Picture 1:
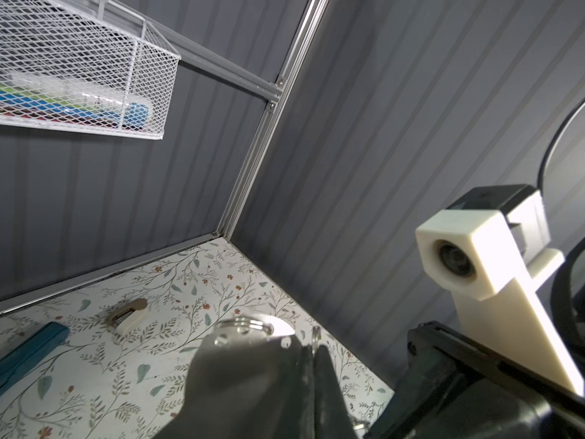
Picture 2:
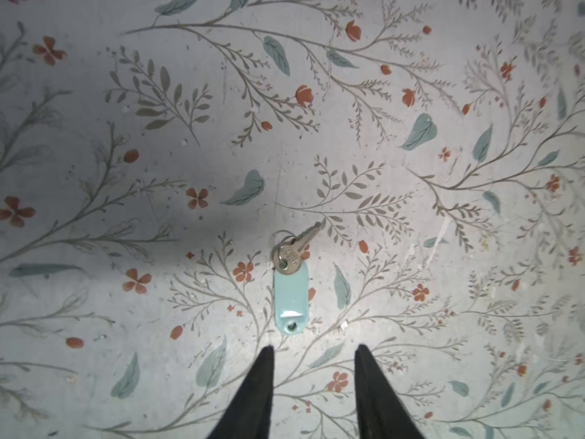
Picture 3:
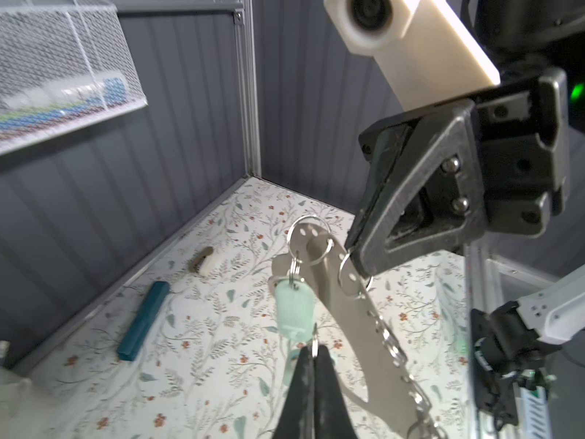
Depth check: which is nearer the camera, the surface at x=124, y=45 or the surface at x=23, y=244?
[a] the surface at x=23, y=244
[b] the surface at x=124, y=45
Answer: [b]
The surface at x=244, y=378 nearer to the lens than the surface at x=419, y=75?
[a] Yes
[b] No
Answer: [b]
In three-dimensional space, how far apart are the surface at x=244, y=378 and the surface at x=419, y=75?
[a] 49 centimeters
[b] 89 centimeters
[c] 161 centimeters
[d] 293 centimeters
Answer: [a]
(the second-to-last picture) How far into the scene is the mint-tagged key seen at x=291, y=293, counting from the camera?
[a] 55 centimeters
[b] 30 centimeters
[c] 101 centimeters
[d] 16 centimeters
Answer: [d]
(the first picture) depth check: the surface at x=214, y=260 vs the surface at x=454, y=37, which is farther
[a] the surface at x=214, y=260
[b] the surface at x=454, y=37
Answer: [a]
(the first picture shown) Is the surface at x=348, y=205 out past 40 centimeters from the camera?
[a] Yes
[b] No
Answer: [a]
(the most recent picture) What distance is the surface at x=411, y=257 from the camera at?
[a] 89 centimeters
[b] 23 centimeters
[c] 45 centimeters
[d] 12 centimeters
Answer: [d]
